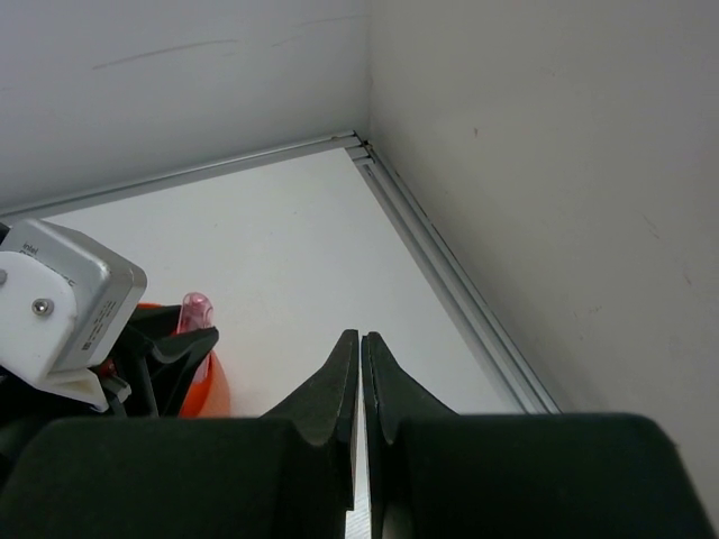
[request] what is distance of the surface at (190, 258) to the camera
Answer in inches.
[reply] 21.2 in
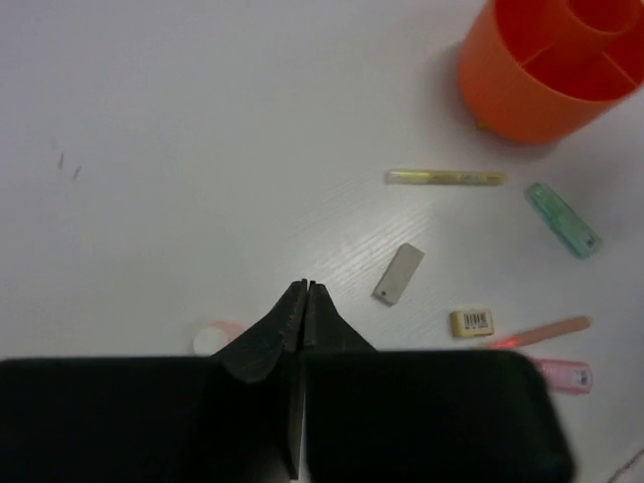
[request] what is distance of the surface at (454, 95) to the camera
Answer in inches.
[reply] 15.9 in
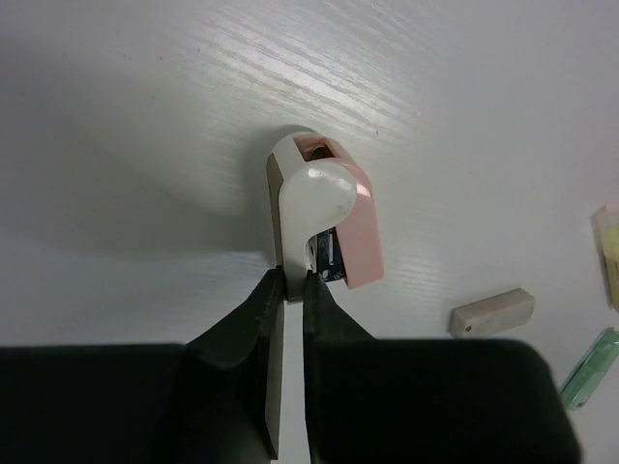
[request] what is distance of the surface at (397, 90) to the camera
Answer in inches.
[reply] 5.9 in
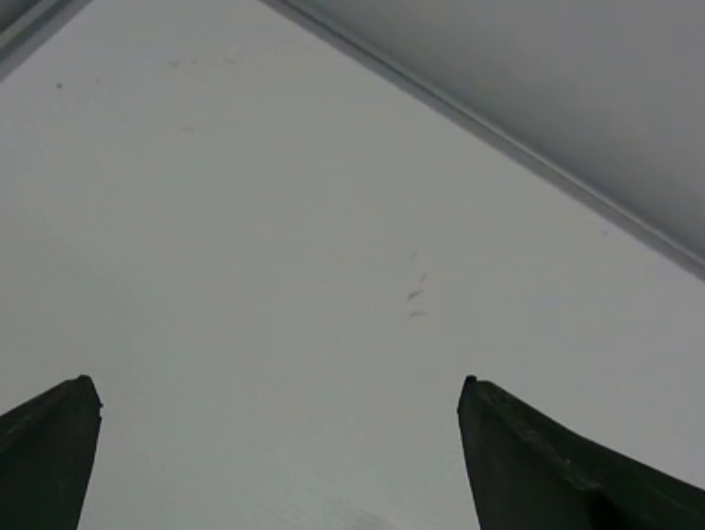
[request] what is distance of the surface at (104, 450) to the camera
Answer in inches.
[reply] 15.7 in
